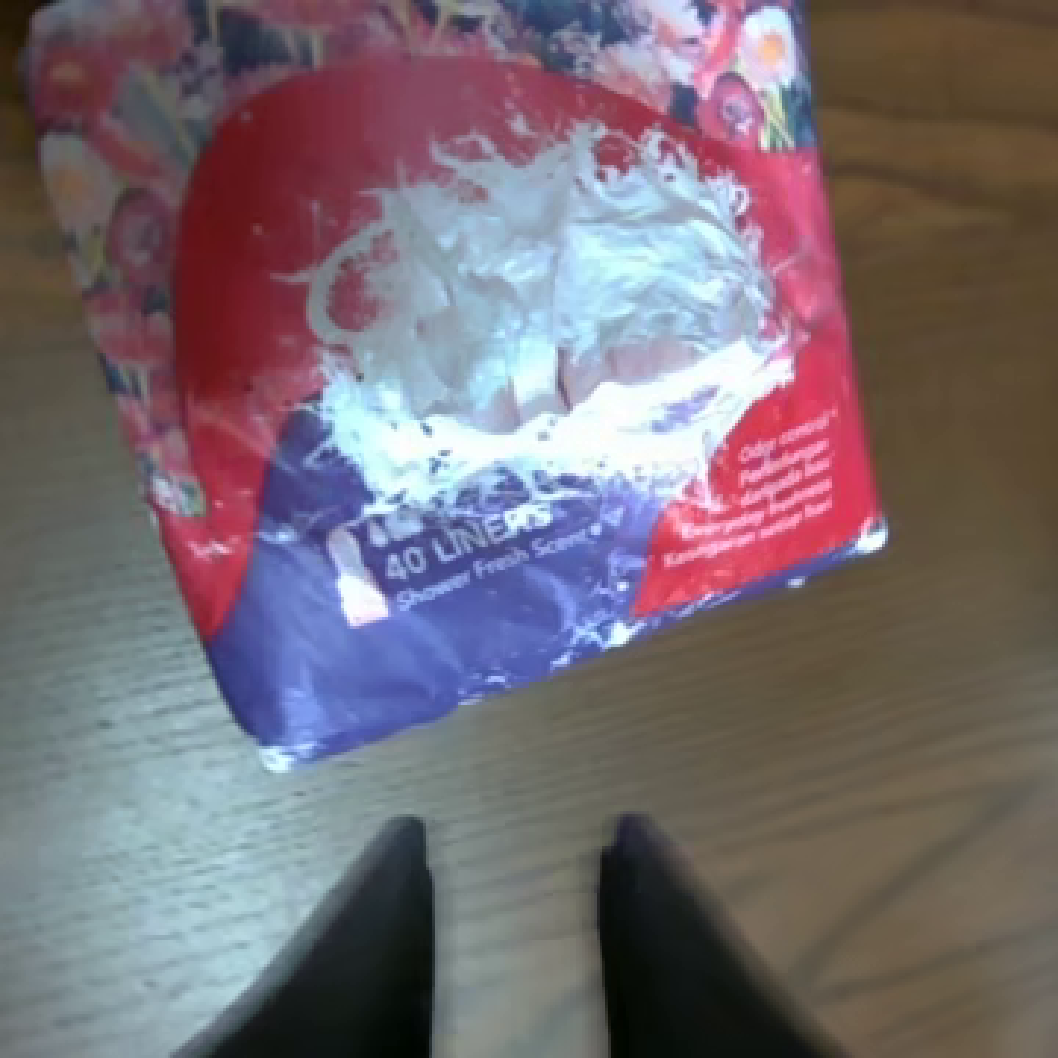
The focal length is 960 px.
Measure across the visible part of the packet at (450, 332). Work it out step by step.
True size ≈ 12.5 cm
Edges: (112, 396), (834, 261)
Apparent size = √((834 − 112)² + (396 − 261)²) = 735 px
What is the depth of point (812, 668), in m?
0.27
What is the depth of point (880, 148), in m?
0.23
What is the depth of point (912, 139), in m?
0.23
